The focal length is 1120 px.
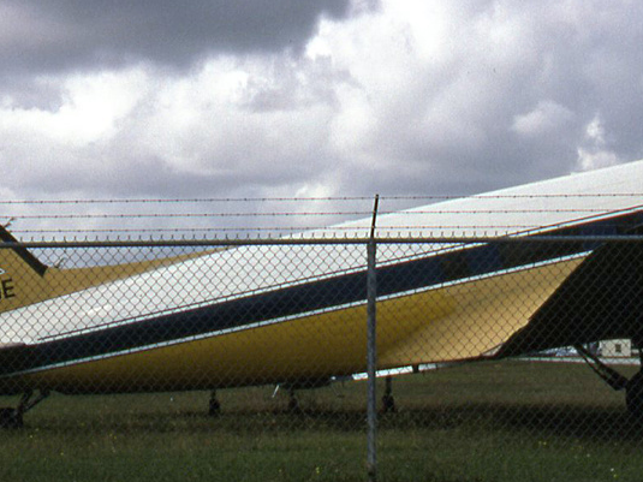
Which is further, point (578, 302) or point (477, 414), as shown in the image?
point (477, 414)

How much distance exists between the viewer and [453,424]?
714 inches

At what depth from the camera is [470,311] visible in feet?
57.8

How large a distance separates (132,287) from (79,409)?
9224mm

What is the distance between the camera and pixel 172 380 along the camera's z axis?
17.7 meters

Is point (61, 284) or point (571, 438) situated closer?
point (571, 438)

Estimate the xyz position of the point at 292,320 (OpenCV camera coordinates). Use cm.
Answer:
(-44, 123, 1748)

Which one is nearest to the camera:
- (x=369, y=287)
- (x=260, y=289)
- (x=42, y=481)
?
(x=369, y=287)

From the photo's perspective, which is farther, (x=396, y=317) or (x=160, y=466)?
(x=396, y=317)

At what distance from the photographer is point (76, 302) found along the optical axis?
1754cm

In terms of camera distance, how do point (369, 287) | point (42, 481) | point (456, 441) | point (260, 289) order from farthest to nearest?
point (260, 289) → point (456, 441) → point (42, 481) → point (369, 287)

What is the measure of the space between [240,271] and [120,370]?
2458 millimetres

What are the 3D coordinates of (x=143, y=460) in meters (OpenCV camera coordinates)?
(-2.06, 2.55, 13.07)

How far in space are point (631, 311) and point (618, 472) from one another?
4.96m

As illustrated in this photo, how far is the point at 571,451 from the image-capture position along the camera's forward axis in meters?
13.2

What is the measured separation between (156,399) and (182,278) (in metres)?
11.6

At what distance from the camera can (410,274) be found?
17.5 metres

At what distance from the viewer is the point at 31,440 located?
1617 centimetres

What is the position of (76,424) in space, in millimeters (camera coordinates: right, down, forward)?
(-4230, 3189, 19657)

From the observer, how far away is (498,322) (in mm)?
17308

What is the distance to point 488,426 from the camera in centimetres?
1724

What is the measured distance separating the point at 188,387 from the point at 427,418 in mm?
4127

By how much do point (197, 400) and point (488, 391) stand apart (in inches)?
306
